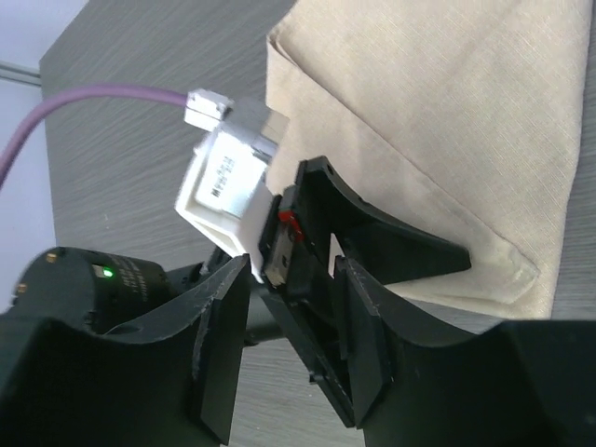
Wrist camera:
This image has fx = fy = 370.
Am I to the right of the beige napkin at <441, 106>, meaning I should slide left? No.
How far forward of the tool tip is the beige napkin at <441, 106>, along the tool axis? About 14.6 cm.
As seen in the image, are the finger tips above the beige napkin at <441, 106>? No.
